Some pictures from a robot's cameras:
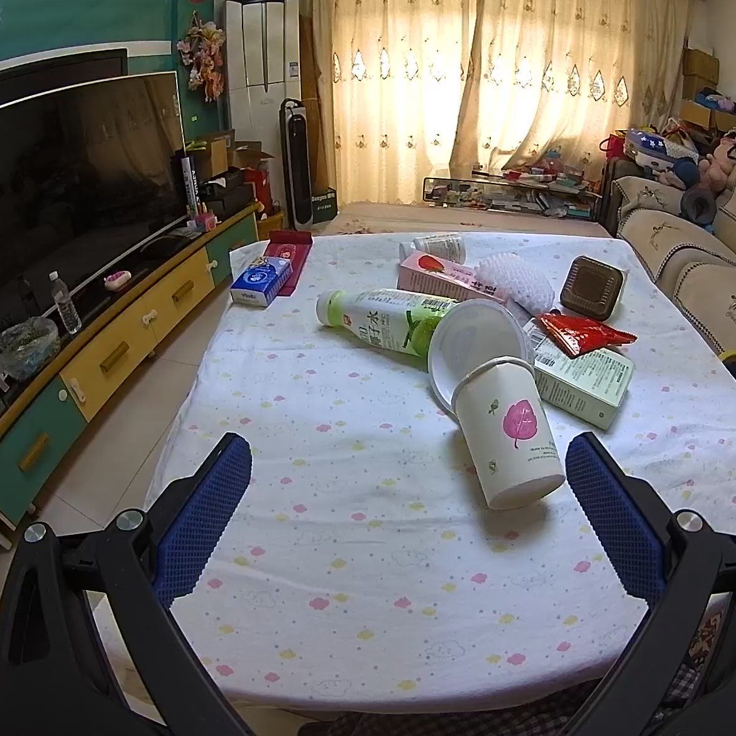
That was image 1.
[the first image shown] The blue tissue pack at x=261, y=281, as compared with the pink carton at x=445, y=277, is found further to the left in the image.
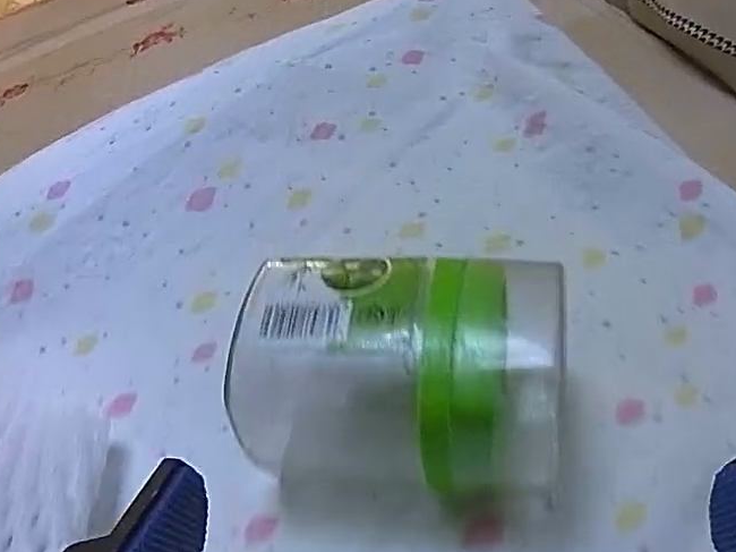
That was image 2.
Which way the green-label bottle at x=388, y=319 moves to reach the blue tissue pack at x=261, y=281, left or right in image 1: left.
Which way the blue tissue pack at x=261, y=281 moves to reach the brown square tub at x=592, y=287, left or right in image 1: right.
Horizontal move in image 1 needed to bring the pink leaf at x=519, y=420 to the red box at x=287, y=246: left.
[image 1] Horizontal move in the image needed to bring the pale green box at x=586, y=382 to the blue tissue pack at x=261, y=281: left.
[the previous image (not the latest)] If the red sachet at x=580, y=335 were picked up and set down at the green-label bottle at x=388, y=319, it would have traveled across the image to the left.
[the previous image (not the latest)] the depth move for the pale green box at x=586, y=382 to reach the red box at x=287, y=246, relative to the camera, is farther
